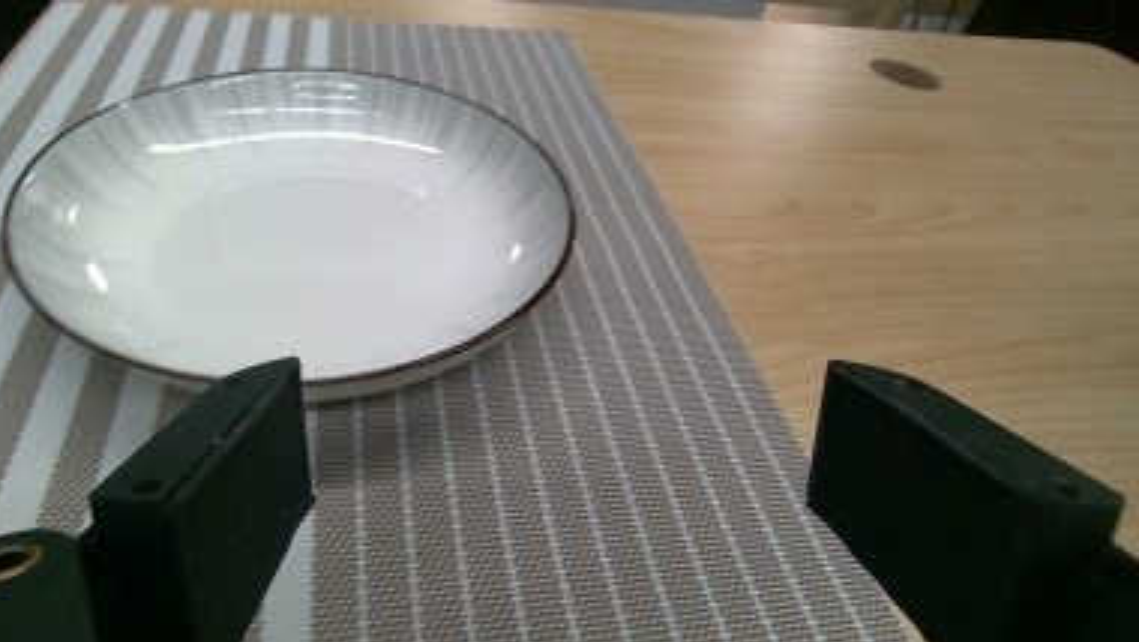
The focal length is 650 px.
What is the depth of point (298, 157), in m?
0.270
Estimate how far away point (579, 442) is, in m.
0.200
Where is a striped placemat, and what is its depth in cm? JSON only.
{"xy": [562, 559], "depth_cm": 17.3}
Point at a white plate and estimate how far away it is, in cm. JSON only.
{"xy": [316, 217], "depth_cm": 25.1}
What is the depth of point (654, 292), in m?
0.253
